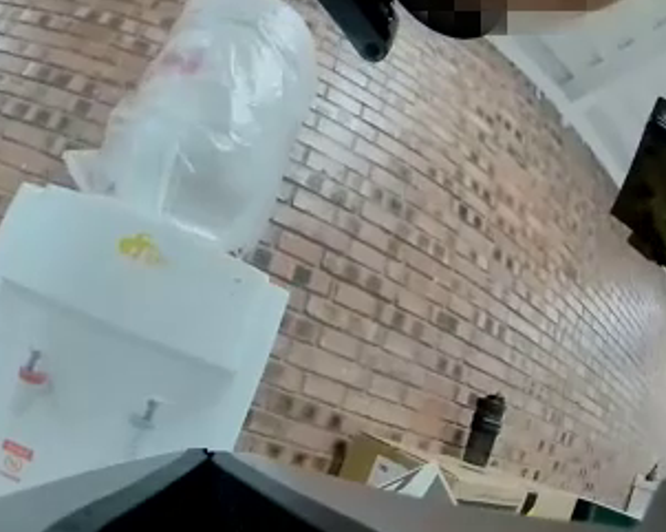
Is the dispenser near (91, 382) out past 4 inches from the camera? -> yes
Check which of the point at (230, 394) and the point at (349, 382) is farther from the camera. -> the point at (349, 382)
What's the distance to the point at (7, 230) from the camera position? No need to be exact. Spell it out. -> eight inches
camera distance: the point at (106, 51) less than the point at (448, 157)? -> yes
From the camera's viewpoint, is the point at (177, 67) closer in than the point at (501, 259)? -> yes
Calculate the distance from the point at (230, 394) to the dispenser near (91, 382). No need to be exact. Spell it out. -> five inches
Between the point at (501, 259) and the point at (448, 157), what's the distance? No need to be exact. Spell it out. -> fifteen inches
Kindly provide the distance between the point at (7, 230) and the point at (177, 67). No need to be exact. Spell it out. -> eleven inches
